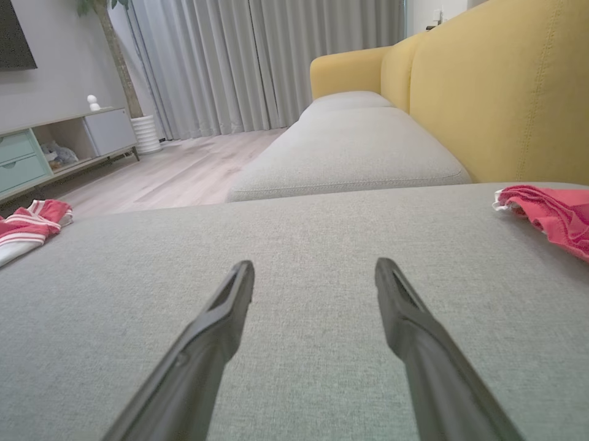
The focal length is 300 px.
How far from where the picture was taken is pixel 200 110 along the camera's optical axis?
389.4 centimetres

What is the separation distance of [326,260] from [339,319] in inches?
3.04

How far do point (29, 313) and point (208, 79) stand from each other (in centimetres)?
393.6

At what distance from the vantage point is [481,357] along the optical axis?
0.177 meters

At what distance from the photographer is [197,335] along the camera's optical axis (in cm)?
7.5

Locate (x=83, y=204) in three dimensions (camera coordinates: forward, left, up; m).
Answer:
(2.020, 1.367, 0.103)

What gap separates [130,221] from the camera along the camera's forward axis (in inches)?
18.81

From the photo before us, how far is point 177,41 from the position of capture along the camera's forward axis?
3.618 metres

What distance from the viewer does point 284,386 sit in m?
0.181

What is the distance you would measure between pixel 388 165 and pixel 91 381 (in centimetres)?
60.9

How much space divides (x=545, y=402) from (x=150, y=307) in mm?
290

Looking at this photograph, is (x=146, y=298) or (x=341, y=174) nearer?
(x=146, y=298)

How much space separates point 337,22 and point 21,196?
129.25 inches

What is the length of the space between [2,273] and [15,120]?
266.7 centimetres

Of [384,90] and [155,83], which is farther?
[155,83]

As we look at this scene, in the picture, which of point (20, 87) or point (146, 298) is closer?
point (146, 298)

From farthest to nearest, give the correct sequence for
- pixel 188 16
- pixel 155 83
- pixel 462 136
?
pixel 155 83, pixel 188 16, pixel 462 136

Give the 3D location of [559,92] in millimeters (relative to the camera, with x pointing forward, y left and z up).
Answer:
(481, -440, 214)

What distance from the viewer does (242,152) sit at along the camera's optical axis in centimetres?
280.1

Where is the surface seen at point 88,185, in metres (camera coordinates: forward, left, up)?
(2.436, 1.603, 0.267)

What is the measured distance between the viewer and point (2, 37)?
7.045 ft

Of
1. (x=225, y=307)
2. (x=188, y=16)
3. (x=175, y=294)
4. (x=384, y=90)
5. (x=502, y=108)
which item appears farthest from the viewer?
(x=188, y=16)

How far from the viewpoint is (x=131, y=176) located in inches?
100.46
